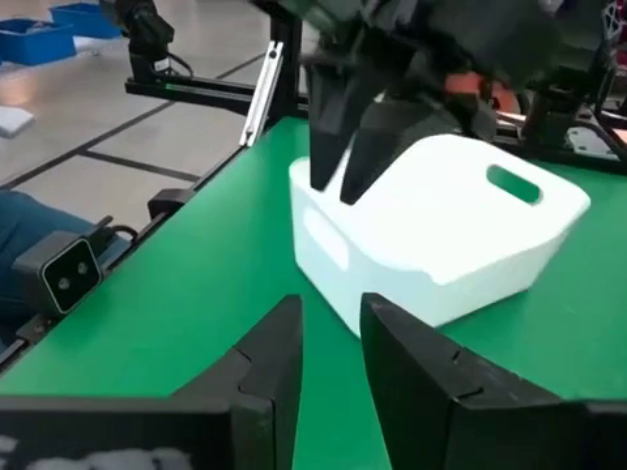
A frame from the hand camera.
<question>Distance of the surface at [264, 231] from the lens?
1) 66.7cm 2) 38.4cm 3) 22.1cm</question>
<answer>2</answer>
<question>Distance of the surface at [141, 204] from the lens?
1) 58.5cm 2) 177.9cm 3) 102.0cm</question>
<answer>2</answer>
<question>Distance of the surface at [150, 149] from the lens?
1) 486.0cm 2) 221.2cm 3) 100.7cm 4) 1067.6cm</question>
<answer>2</answer>
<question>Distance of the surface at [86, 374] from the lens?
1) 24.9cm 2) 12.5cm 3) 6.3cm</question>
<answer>1</answer>
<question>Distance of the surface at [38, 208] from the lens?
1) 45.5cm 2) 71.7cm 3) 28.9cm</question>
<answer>2</answer>
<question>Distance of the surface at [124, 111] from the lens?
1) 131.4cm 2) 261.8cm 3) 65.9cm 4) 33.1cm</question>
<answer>2</answer>
